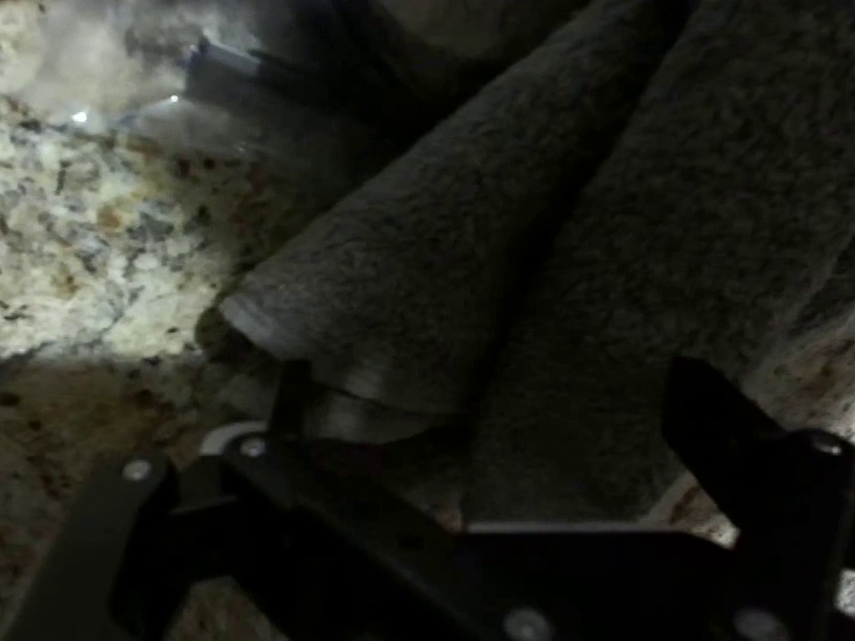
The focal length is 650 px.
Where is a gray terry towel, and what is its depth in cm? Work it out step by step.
Location: (773, 154)
Opposite edges: (585, 189), (793, 318)
Size in the image = sqrt((793 - 585)**2 + (318 - 189)**2) = 245 px
Physical size ~ 5.4 cm
Distance from the camera = focal length * physical size / size in the image = 650 * 5.4 / 245 = 14.3 cm
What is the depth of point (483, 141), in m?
0.150
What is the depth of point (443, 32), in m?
0.175
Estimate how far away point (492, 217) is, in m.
0.154
